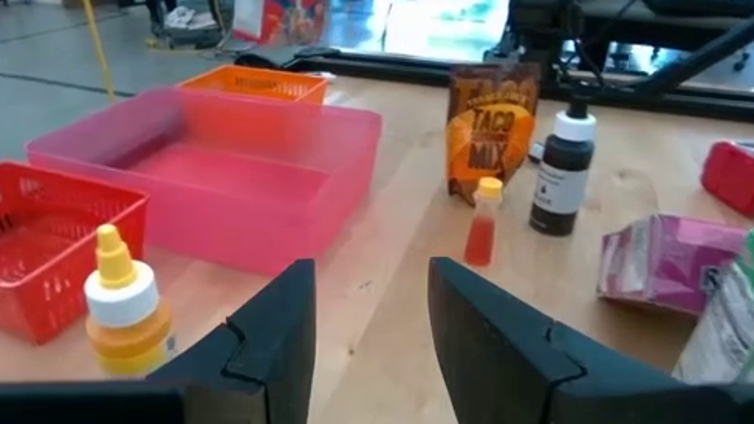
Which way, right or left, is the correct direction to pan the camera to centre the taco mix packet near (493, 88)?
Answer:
right
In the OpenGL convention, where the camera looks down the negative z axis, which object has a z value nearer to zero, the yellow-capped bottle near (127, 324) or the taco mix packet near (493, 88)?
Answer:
the yellow-capped bottle
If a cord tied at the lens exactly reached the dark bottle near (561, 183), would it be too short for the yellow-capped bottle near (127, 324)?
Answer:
no
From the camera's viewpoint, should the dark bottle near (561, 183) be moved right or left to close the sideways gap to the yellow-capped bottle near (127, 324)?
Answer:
left
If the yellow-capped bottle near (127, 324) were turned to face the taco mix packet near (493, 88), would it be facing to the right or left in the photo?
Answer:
right
